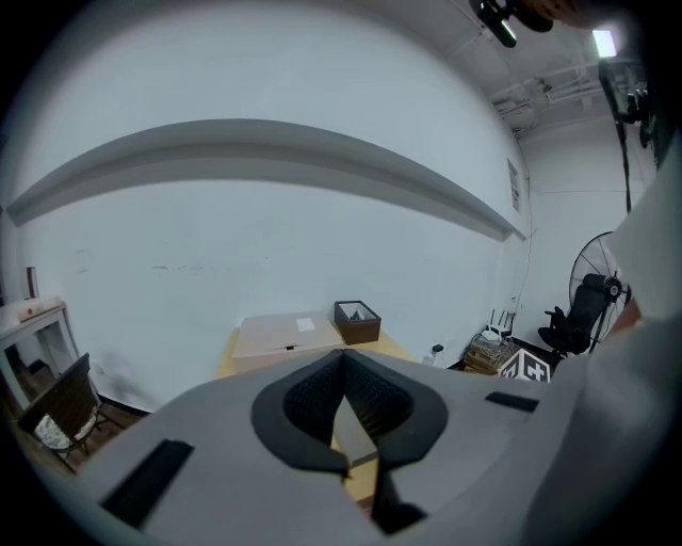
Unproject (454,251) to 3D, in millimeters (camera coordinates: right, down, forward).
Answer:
(759, -154, 941)

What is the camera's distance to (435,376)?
0.219 ft

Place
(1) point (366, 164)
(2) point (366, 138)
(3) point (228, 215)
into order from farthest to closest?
(1) point (366, 164)
(3) point (228, 215)
(2) point (366, 138)

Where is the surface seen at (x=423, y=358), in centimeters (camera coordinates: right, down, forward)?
(60.6, 62.2, 102.6)

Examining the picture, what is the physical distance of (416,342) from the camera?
0.96 m

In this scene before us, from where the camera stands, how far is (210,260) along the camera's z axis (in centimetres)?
51.0

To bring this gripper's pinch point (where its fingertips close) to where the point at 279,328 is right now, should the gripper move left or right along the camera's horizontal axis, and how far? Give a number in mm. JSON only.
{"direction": "left", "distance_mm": 214}

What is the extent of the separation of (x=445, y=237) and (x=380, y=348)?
0.80 metres

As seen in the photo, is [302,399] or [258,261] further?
[258,261]

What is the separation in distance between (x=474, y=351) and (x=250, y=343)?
5.762 feet

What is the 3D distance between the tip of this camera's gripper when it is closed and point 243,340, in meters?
0.45

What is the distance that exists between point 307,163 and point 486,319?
208.6 centimetres

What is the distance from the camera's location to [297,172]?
0.56 m

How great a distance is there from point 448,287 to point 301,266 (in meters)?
0.96

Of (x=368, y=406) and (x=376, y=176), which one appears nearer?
(x=368, y=406)

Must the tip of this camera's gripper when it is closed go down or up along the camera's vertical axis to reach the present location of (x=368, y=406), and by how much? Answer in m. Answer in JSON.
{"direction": "down", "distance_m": 0.025}

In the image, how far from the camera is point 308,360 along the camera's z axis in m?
0.09

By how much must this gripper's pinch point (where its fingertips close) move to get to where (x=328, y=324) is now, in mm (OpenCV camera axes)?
(-52, 130, 455)

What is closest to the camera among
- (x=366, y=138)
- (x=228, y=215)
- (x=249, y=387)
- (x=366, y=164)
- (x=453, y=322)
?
(x=249, y=387)

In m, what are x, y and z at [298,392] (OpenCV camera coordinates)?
(-0.020, 0.058, 0.067)

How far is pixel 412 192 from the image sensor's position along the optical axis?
751 millimetres

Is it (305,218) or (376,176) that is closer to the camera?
(305,218)

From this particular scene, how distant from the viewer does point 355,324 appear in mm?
535

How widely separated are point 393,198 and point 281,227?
53.5 centimetres

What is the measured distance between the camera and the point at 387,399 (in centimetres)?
6.7

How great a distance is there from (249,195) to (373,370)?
0.66 metres

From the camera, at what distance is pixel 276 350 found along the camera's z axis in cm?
40.2
